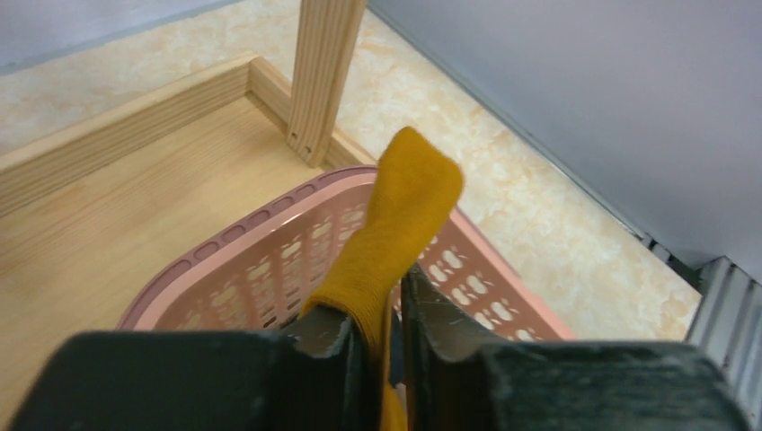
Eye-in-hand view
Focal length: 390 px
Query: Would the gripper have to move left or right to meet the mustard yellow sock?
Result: right
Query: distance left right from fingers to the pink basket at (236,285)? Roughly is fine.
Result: left 80 millimeters
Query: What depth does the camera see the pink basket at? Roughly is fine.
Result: 206 millimeters
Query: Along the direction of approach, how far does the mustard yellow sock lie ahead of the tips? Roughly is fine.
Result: 16 millimeters
